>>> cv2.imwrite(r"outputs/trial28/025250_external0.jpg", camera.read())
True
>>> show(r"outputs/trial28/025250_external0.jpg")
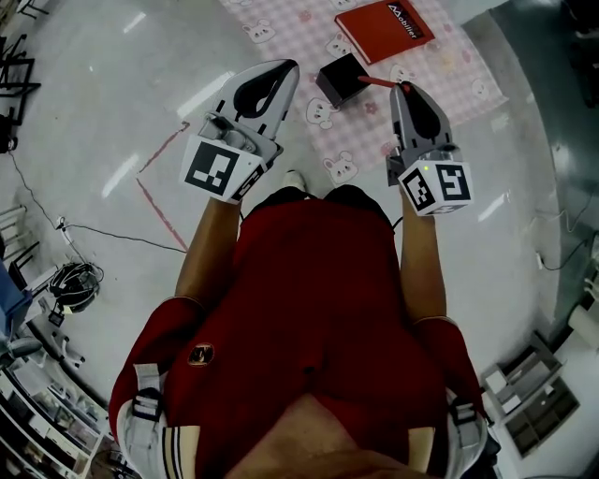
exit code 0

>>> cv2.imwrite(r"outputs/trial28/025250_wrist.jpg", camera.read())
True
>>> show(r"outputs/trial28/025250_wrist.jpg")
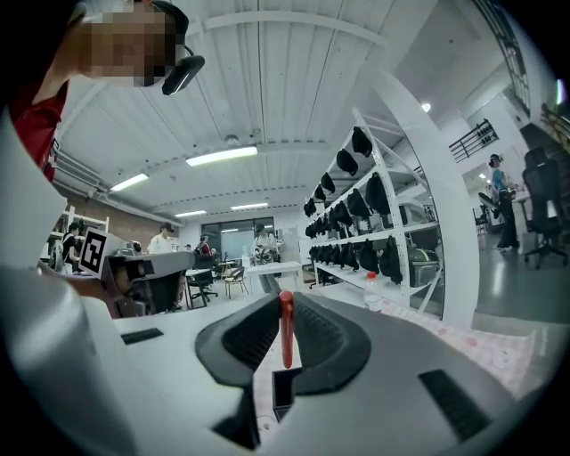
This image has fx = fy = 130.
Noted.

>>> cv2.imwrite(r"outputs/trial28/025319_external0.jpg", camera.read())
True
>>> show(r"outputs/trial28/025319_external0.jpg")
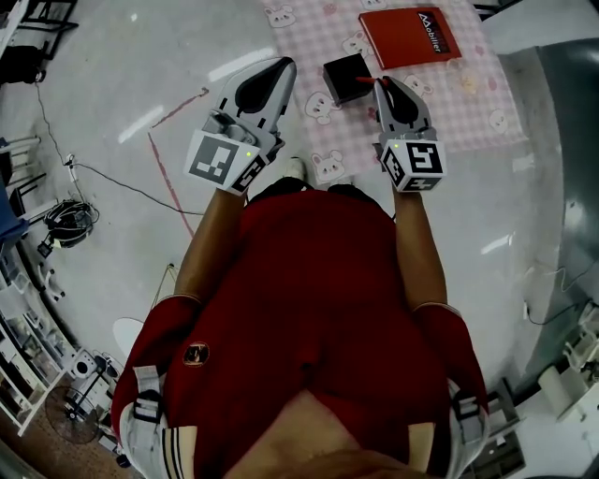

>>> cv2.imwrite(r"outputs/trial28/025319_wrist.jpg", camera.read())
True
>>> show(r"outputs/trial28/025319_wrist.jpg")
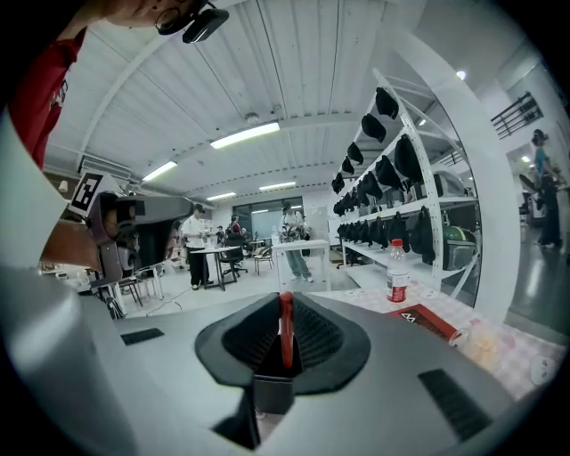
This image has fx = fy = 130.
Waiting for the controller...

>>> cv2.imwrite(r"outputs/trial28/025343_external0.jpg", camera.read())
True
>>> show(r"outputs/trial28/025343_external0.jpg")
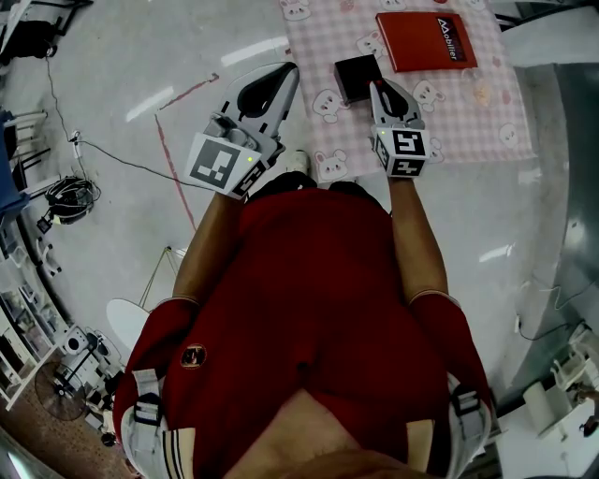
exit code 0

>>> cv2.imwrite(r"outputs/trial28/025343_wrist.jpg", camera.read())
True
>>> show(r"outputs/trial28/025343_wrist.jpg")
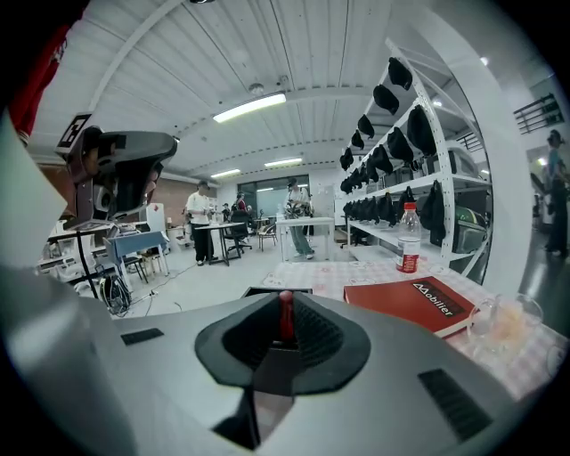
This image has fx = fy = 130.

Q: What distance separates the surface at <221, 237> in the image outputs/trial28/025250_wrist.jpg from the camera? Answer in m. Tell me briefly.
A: Close to 4.53 metres.
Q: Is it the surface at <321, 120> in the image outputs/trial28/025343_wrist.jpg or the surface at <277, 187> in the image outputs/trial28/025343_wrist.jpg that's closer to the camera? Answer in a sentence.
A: That would be the surface at <321, 120> in the image outputs/trial28/025343_wrist.jpg.
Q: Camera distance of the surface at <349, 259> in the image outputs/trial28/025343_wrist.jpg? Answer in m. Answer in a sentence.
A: I'd say 2.23 metres.
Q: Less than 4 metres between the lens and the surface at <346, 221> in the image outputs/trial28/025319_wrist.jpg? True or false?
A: True.
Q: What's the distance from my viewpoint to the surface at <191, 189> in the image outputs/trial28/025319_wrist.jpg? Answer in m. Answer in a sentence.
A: The camera is 4.28 metres from the surface at <191, 189> in the image outputs/trial28/025319_wrist.jpg.
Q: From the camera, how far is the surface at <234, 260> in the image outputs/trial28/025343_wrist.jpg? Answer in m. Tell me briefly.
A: 2.68 metres.
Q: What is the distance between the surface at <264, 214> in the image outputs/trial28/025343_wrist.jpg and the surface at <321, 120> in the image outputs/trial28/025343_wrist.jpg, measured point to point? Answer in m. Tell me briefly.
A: 3.46 metres or so.
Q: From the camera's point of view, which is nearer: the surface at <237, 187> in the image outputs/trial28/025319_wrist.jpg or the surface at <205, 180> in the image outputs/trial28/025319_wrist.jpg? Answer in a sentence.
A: The surface at <205, 180> in the image outputs/trial28/025319_wrist.jpg is nearer the lens.
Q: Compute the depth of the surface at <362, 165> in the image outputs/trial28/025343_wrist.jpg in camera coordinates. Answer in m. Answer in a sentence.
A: That's 1.38 metres.
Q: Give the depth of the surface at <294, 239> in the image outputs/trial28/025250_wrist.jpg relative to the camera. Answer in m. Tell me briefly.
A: Somewhere near 5.20 metres.
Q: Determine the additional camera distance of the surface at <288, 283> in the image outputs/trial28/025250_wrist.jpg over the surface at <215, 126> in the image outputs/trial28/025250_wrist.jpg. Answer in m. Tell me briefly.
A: Just about 1.81 metres.
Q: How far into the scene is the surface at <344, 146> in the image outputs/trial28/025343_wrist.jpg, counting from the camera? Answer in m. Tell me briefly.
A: Roughly 3.45 metres.
